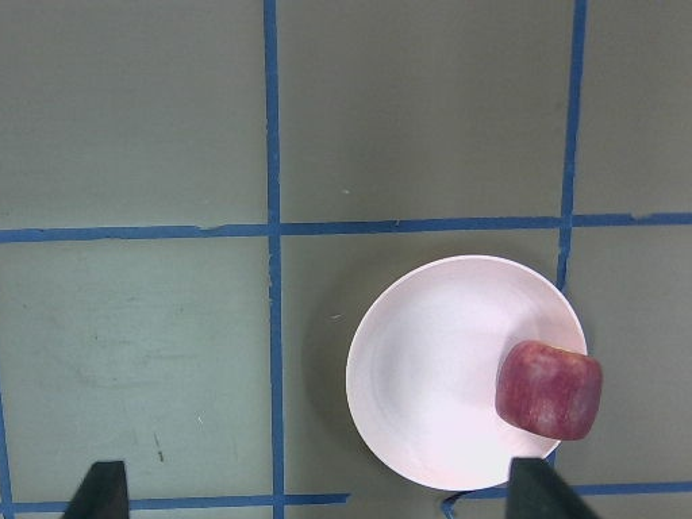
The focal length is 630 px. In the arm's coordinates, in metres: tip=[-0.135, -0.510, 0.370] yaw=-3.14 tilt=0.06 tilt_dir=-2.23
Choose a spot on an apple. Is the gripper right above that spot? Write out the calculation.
Apple: pixel (549, 385)
Spot straight below the gripper: (279, 297)
Offset right in the image ≈ 0.199 m
Offset up in the image ≈ -0.060 m
Image right, in the arm's axes = (cos(yaw), sin(yaw)) = (cos(-3.14), sin(-3.14)) = (-1.000, -0.002)
Image up, in the arm's axes = (-sin(yaw), cos(yaw)) = (0.002, -1.000)
Move = offset right × image right + offset up × image up = 0.199 × (-1.000, -0.002) + (-0.060) × (0.002, -1.000) = (-0.199, 0.060) m
Goal = tip + move = (-0.135, -0.510) + (-0.199, 0.060) = (-0.334, -0.450) m
Length of the move = √((-0.199)² + 0.060²) = 0.208 m
Lined up (within 0.02 m)? 0.208 ≥ 0.02, so no
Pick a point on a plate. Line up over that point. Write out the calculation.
Plate: pixel (431, 343)
Spot straight below the gripper: (279, 297)
Offset right in the image ≈ 0.128 m
Offset up in the image ≈ -0.041 m
Image right, in the arm's axes = (cos(yaw), sin(yaw)) = (cos(-3.14), sin(-3.14)) = (-1.000, -0.002)
Image up, in the arm's axes = (-sin(yaw), cos(yaw)) = (0.002, -1.000)
Move = offset right × image right + offset up × image up = 0.128 × (-1.000, -0.002) + (-0.041) × (0.002, -1.000) = (-0.128, 0.041) m
Goal = tip + move = (-0.135, -0.510) + (-0.128, 0.041) = (-0.263, -0.469) m
Length of the move = √((-0.128)² + 0.041²) = 0.134 m
Already lined up (within 0.02 m)? 0.134 ≥ 0.02, so no
